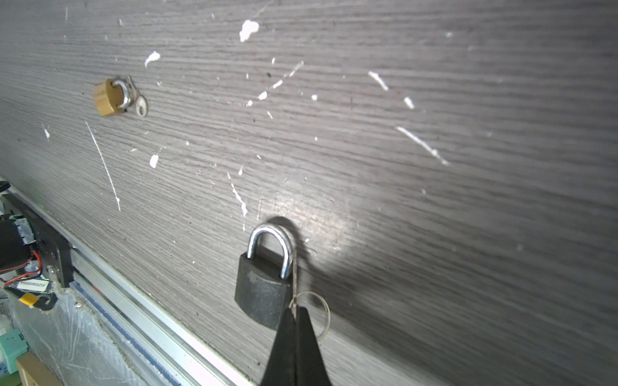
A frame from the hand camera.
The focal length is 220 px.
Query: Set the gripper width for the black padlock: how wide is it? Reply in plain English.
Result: I'd say 1.2 inches.
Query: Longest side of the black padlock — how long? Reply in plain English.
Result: Around 1.9 inches, longest side.
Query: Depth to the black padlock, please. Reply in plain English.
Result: Close to 4.3 inches.
